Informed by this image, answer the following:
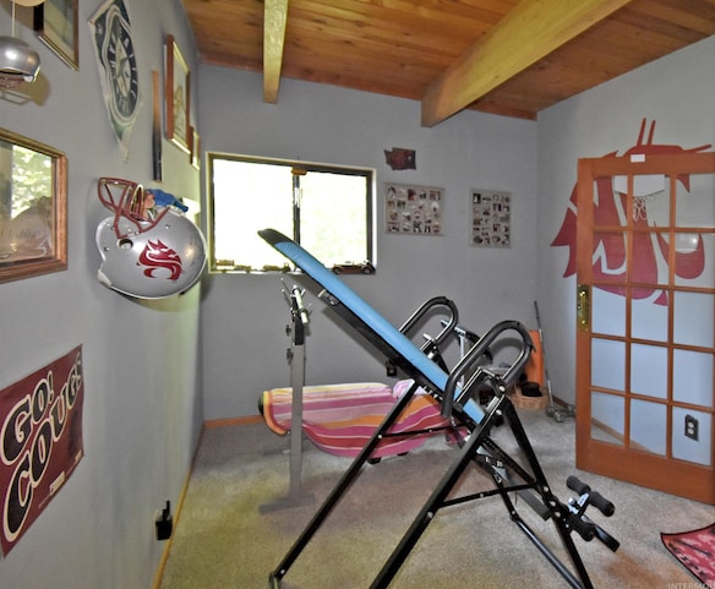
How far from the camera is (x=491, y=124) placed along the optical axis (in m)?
3.74

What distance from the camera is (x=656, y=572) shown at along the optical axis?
1663 millimetres

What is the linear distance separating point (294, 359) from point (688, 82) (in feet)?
10.0

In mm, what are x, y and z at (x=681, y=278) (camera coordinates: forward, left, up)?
(2343, -1903, 92)

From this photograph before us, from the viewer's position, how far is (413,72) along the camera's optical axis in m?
3.08

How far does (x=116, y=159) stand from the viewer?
1209 mm

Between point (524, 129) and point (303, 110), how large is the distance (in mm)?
2160

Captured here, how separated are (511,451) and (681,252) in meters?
1.63

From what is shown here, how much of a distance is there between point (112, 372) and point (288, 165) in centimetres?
238

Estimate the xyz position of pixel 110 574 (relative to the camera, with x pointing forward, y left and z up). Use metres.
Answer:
(1.08, 0.69, -0.78)

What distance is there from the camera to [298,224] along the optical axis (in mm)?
3226

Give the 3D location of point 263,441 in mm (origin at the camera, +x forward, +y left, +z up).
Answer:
(2852, 684, -1072)

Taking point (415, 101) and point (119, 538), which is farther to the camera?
point (415, 101)

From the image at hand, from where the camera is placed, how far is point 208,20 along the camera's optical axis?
2.43 meters

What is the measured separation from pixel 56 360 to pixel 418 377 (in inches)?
40.3

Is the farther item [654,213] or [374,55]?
[374,55]

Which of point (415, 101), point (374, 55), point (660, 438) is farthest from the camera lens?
point (415, 101)

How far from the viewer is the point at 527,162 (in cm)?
387

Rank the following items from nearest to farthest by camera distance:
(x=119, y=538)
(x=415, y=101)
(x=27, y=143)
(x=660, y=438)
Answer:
(x=27, y=143)
(x=119, y=538)
(x=660, y=438)
(x=415, y=101)

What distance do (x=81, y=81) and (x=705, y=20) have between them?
319 centimetres

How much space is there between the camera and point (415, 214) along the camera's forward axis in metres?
3.50

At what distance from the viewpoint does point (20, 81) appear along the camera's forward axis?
0.56 metres

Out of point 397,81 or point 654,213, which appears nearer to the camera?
point 654,213
